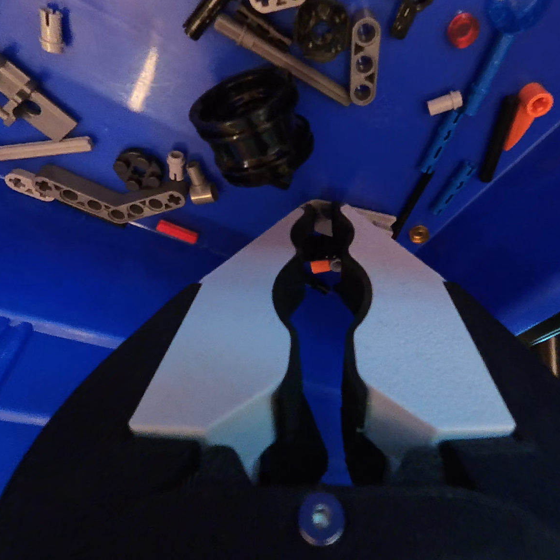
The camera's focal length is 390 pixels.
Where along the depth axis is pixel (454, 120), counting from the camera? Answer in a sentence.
From where the picture was taken, pixel (454, 120) is about 11.4 cm away.
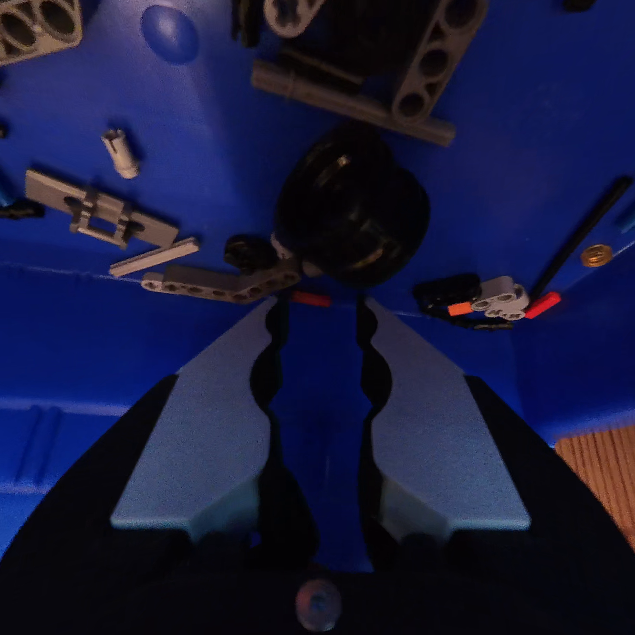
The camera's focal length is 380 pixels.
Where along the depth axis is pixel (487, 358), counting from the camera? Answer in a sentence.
From where the picture was taken, pixel (487, 358) is about 16.0 cm away.
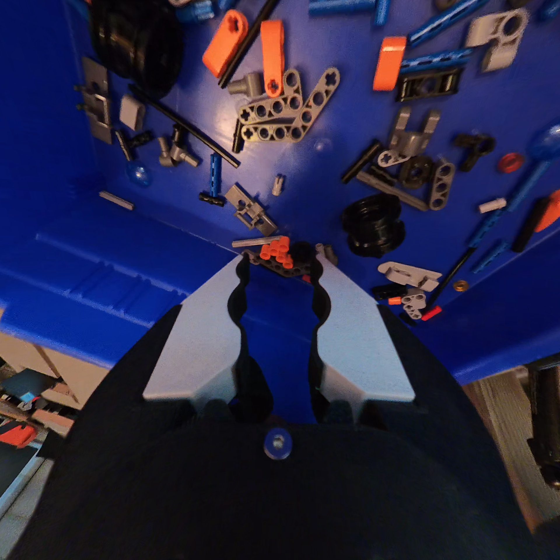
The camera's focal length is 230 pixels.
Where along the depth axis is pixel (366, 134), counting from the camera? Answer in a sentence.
From where the picture was taken, pixel (366, 134) is about 11.3 cm away.
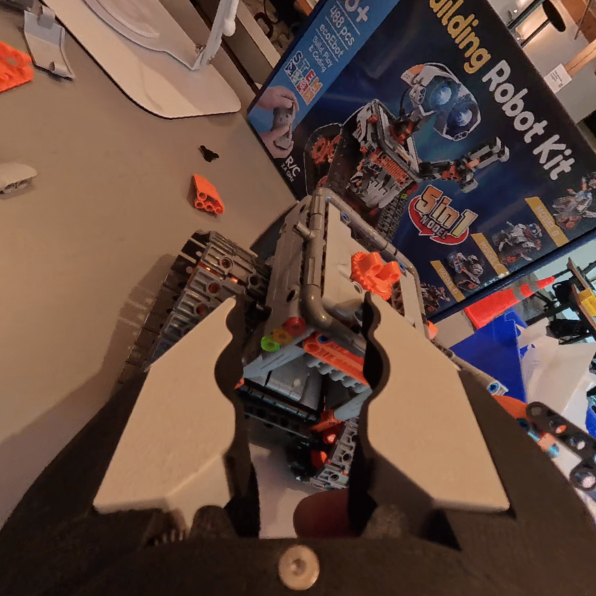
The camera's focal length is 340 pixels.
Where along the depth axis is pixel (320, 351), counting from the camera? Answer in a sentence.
From where the picture was taken, pixel (320, 351) is about 14.0 cm away.
